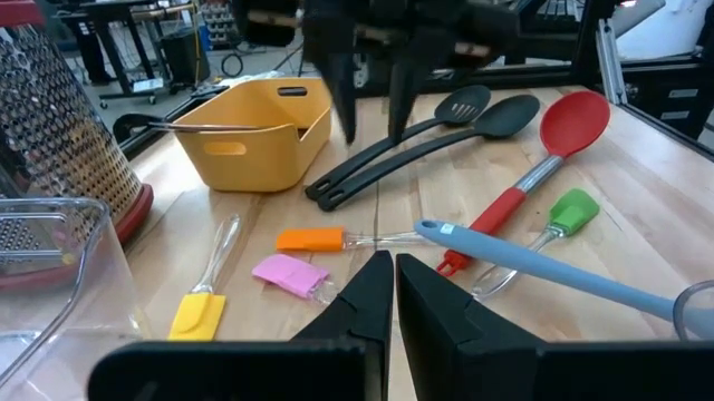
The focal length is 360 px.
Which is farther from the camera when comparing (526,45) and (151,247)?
(526,45)

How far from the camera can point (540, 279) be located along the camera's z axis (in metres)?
0.26

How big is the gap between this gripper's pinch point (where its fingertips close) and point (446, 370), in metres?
0.05

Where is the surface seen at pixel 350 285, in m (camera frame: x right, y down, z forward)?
(-0.002, 0.019, 0.082)

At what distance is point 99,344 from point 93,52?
14.989 ft

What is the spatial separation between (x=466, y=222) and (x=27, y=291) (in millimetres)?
368

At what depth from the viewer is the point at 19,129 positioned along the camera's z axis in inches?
10.21

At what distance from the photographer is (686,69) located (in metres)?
0.62

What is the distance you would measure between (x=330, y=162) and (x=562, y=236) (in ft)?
0.91

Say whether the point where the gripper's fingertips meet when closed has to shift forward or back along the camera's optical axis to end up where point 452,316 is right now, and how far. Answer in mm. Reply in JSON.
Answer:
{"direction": "back", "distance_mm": 43}

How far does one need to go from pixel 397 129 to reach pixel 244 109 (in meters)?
0.35

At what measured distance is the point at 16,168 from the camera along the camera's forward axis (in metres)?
0.26

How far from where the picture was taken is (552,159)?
0.39 m

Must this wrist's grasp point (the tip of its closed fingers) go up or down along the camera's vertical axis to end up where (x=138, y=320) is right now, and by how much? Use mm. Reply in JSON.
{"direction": "down", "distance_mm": 63}

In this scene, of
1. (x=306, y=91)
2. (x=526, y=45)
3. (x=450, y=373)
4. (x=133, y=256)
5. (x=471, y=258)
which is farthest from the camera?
(x=526, y=45)

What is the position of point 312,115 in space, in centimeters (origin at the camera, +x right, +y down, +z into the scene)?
(-7.1, -13.3, 54.1)

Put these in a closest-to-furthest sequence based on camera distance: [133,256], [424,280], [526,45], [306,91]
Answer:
[424,280]
[133,256]
[306,91]
[526,45]

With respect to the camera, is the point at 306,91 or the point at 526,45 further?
the point at 526,45

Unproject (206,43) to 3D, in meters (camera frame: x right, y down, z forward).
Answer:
(-1.958, -2.051, 4.580)

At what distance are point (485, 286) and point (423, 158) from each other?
0.23m

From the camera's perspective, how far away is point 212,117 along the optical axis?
0.45 m

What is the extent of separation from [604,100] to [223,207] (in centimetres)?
44.7

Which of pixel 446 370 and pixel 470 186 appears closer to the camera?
pixel 446 370

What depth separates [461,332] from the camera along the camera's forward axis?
0.06 meters

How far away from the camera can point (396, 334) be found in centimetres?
23.0

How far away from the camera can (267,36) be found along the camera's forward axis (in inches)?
9.68

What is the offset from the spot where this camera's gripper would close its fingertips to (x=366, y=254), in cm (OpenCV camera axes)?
(-0.5, 2.2, 18.9)
